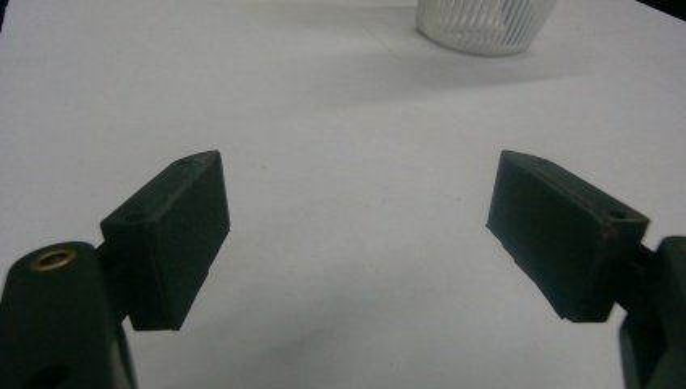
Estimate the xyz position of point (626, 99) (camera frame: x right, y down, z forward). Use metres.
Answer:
(0.253, -0.085, 0.310)

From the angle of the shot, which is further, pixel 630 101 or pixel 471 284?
pixel 630 101

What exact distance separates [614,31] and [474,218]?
456 millimetres

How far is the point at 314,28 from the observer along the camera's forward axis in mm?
323

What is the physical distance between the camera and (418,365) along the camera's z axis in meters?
0.124

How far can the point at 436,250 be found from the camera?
0.161 meters

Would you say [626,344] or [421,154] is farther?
[421,154]

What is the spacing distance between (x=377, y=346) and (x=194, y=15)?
0.313 metres

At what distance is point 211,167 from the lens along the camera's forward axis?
0.094 metres

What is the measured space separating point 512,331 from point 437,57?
0.251 meters

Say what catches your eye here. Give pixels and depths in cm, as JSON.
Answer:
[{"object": "basket", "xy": [484, 25], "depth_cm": 30.7}]

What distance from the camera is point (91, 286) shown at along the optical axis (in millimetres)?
59

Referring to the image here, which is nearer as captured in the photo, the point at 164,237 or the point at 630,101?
the point at 164,237

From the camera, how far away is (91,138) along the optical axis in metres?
0.179

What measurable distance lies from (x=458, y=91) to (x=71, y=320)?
277 mm

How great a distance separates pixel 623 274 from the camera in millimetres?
71

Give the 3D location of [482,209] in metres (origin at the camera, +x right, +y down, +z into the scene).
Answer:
(0.073, 0.008, 0.184)

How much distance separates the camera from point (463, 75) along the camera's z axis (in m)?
0.297
